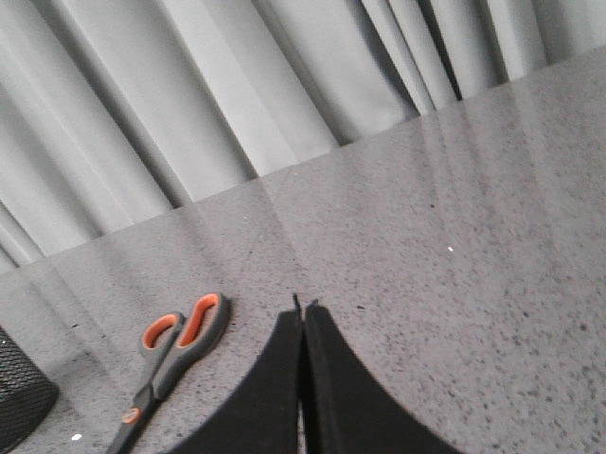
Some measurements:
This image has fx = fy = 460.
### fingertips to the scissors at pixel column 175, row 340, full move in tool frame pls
0.097m left, 0.141m down, 0.200m forward

